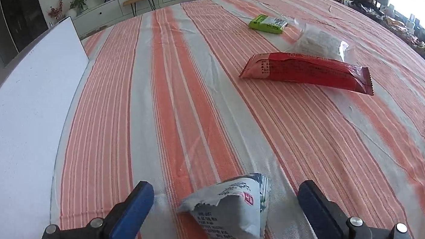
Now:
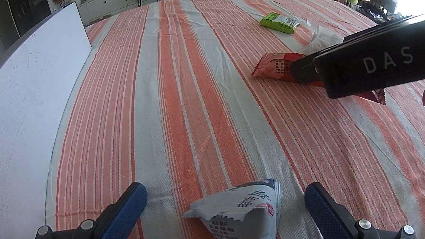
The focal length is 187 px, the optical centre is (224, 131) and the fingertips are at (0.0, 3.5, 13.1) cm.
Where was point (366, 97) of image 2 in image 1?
[355, 89]
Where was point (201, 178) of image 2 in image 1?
[192, 176]
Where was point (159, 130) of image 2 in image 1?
[153, 134]
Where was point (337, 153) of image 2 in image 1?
[325, 146]
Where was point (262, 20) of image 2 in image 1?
[250, 23]
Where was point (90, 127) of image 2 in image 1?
[90, 135]
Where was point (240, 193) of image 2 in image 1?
[224, 186]
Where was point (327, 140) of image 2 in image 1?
[315, 134]
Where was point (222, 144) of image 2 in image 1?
[211, 143]
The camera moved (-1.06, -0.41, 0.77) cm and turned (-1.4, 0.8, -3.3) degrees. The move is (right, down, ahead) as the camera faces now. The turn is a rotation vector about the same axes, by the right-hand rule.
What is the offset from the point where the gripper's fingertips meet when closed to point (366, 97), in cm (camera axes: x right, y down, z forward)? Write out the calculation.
In image 1: (355, 89)
Lens distortion: too large to triangulate
Estimated depth ≈ 13.4 cm
Right of the camera ≈ 13.2 cm
Down from the camera ≈ -3.2 cm
Offset = (right, down, depth) − fingertips = (13.2, -3.2, 13.4) − (0.0, 3.5, 13.1) = (13.2, -6.7, 0.3) cm
Would closing now pinch that exact spot? no
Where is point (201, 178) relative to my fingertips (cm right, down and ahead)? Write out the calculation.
In image 1: (192, 176)
Lens distortion: small
With the camera's turn undone = (192, 176) rotated by (1.4, -0.8, 3.3) degrees = (187, 169)
Parallax in x = 187 − 201 = -14 px
Pixels from centre = 187 − 224 = -37 px
Depth = (focal length × move right − pixels from centre × move ahead) / parallax = (187 × (-1.06) − (-37) × 0.77) / (-14) = (-198.22 − (-28.49)) / (-14) = -169.73 / (-14) = 12.1 cm
Right of the camera ≈ -1.5 cm
Down from the camera ≈ 3.2 cm
Offset = (right, down, depth) − fingertips = (-1.5, 3.2, 12.1) − (0.0, 3.5, 13.1) = (-1.5, -0.3, -1.0) cm
Would closing now pinch that exact spot? yes
